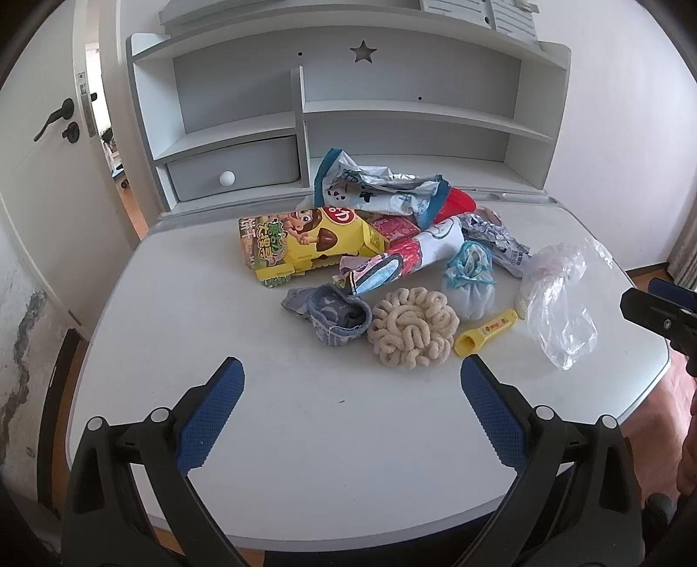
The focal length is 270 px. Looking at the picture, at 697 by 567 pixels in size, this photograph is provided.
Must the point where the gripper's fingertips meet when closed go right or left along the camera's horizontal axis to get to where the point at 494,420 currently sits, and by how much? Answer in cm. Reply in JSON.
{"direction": "right", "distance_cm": 4.9}

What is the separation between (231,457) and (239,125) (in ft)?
1.57

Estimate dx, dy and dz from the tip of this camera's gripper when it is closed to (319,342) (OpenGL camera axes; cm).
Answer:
(-2.6, -1.4, -9.0)

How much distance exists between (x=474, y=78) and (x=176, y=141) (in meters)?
0.62

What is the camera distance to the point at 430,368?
20.1cm

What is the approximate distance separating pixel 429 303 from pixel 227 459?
19.9 centimetres

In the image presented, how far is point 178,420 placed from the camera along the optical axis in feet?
0.20

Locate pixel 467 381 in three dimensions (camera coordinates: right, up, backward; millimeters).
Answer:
(49, -41, -99)

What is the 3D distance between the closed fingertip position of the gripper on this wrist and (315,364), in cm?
8.5

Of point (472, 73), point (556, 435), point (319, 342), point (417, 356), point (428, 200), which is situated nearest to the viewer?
point (556, 435)

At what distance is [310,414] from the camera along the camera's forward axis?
0.582ft

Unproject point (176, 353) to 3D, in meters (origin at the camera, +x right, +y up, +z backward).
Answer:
(-0.163, -0.065, -0.207)

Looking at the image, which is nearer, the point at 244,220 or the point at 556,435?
the point at 556,435

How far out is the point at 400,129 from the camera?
1.599 feet

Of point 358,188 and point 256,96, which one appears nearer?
point 358,188

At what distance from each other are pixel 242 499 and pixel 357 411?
10.9 centimetres

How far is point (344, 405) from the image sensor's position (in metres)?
0.18

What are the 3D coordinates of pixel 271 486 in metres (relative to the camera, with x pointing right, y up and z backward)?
(-0.053, -0.138, -0.138)

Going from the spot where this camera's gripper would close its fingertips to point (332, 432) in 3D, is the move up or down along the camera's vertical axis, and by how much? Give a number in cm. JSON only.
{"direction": "down", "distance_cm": 7.0}

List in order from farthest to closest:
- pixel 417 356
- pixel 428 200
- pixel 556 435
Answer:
1. pixel 428 200
2. pixel 417 356
3. pixel 556 435

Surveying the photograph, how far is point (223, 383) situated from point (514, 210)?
1.520 ft

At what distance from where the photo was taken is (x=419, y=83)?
41.3cm

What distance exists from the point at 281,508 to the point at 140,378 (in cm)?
17.5

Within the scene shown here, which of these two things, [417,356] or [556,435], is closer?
[556,435]

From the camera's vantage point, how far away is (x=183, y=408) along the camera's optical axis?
0.07 meters

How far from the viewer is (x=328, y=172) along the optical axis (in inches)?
11.21

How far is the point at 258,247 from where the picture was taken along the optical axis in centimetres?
26.5
